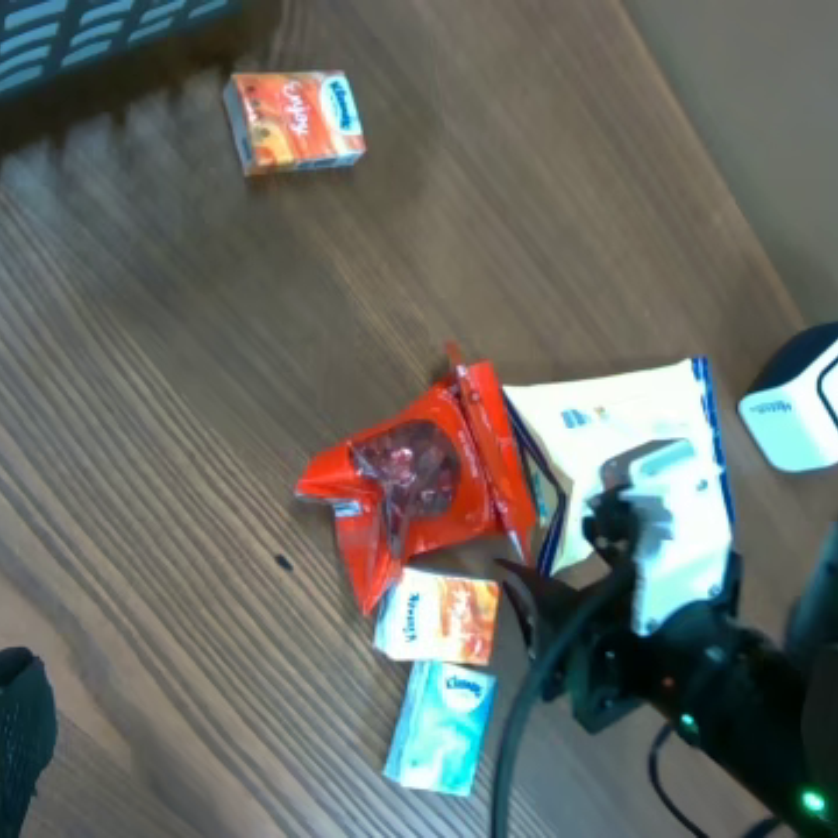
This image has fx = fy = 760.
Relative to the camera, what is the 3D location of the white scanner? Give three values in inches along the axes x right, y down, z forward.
(13.0, -1.0, 24.4)
